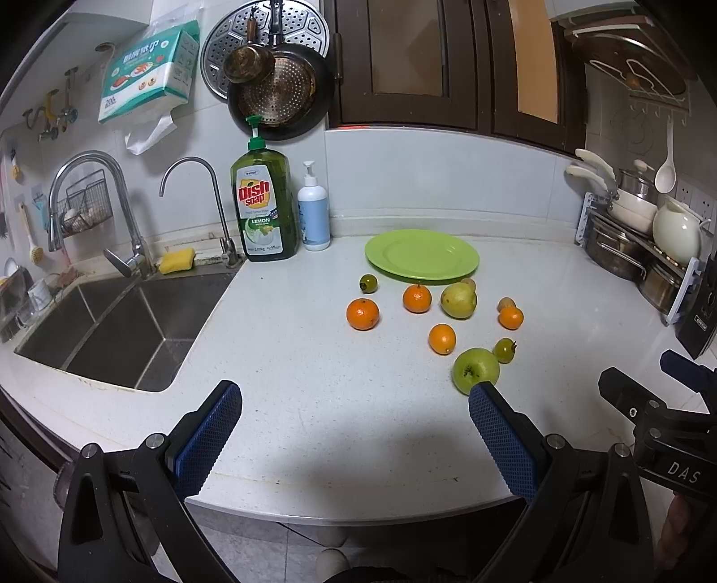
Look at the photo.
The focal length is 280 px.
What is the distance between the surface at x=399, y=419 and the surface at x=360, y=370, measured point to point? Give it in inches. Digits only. 3.1
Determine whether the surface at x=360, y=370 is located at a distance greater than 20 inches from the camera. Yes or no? No
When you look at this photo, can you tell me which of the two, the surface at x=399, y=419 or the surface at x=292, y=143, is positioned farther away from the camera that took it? surface at x=292, y=143
